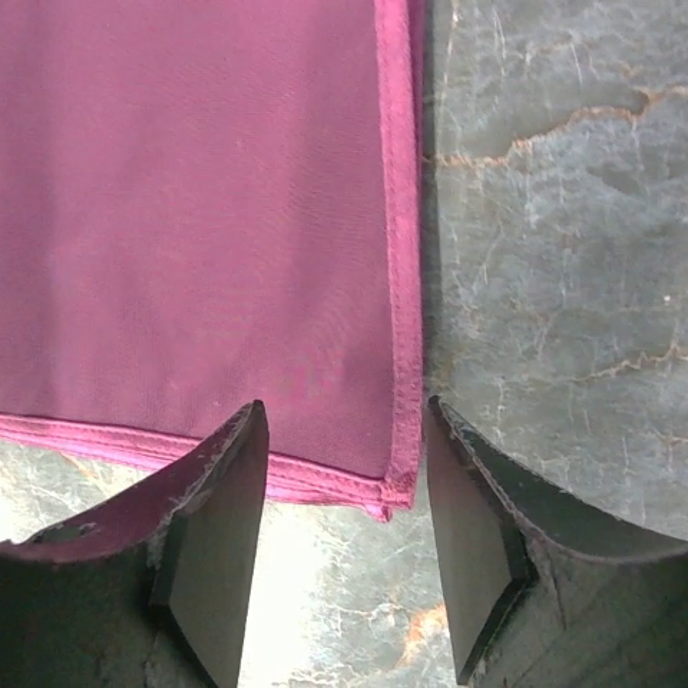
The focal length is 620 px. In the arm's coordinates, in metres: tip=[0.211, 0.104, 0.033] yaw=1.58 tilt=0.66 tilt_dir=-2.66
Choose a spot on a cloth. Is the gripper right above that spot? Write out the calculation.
Cloth: pixel (83, 192)
Spot straight below the gripper: (379, 377)
Offset right in the picture ≈ -0.094 m
Offset up in the picture ≈ 0.049 m
Picture right, in the arm's axes = (cos(yaw), sin(yaw)) = (cos(1.58), sin(1.58)) = (-0.009, 1.000)
Picture up, in the arm's axes = (-sin(yaw), cos(yaw)) = (-1.000, -0.009)
Move = offset right × picture right + offset up × picture up = -0.094 × (-0.009, 1.000) + 0.049 × (-1.000, -0.009) = (-0.048, -0.094) m
New position = tip + move = (0.211, 0.104) + (-0.048, -0.094) = (0.163, 0.010) m
Distance to move = √((-0.048)² + (-0.094)²) = 0.106 m
Lined up (within 0.02 m)? 0.106 ≥ 0.02, so no
